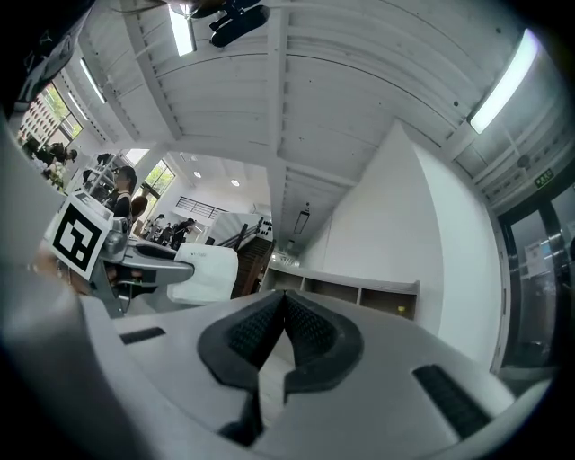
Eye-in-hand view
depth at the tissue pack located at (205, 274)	18.5cm
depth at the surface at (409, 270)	58.8cm
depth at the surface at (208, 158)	490.1cm
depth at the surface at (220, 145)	188.3cm
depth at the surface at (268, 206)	682.2cm
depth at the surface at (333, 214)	264.8cm
